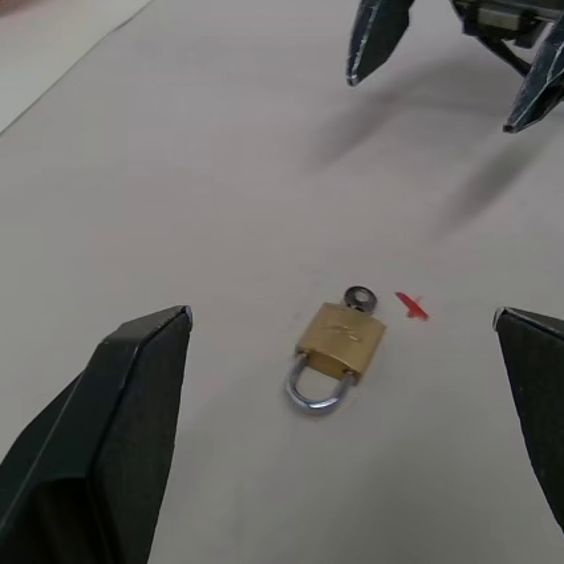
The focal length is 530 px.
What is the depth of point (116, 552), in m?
0.065
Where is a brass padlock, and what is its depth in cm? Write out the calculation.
Position in the image: (337, 347)
Endpoints: (307, 331), (366, 368)
Span in the image = sqrt((366 - 307)**2 + (368 - 331)**2) = 70 px
Real span ~ 2.3 cm
Depth = focal length * real span / span in the image = 530 * 2.3 / 70 = 17.4 cm
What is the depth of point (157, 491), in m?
0.079
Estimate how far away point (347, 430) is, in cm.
15.5
